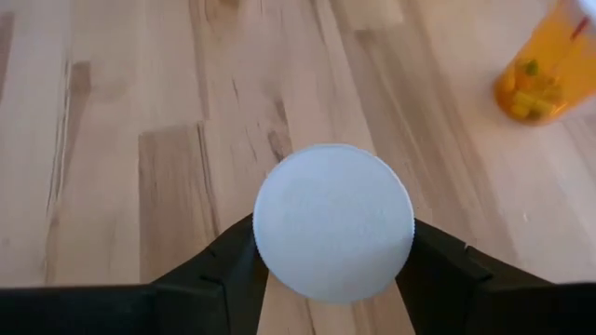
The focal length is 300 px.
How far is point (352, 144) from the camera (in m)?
0.166
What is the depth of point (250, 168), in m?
0.165
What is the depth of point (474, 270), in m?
0.063
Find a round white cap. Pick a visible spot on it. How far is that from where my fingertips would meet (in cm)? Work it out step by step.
Where the fingertips would meet: at (333, 220), depth ≈ 10.9 cm
Round white cap: at (333, 217), depth ≈ 8.0 cm
Ahead = object depth − fingertip depth = 8.0 − 10.9 = -2.9 cm
Right of the fingertips ≈ -0.3 cm
Down from the fingertips ≈ -0.6 cm
Distance = √(ahead² + right² + down²) = √((-2.9)² + (-0.3)² + (-0.6)²) = 3.0 cm
